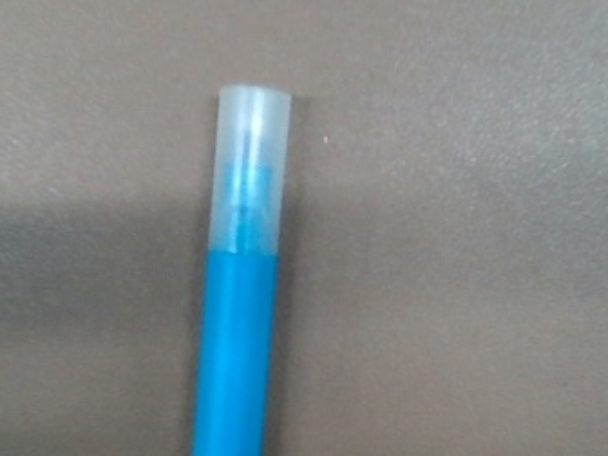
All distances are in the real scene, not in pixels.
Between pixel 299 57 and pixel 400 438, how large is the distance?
8.8cm

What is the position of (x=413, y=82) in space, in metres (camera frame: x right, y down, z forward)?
(0.024, -0.031, 0.154)

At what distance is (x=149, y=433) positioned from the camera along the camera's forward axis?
0.159 metres

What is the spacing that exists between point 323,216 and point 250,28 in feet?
0.143

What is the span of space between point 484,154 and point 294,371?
64 mm

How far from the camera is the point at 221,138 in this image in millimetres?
147

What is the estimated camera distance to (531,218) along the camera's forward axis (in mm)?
154

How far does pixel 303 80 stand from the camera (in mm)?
155

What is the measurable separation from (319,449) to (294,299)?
0.116 ft

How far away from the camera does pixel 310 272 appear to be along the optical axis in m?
0.157

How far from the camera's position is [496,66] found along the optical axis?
0.503 feet

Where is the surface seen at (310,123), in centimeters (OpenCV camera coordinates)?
(0.1, -2.2, 15.5)

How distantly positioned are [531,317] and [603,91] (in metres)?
0.051

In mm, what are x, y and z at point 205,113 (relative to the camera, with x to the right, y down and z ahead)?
(-22, -25, 156)

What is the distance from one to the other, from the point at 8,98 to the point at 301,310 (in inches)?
3.17

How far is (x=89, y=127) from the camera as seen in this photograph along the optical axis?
157 millimetres

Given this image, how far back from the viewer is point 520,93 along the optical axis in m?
0.154

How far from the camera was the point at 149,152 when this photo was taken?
0.157 meters
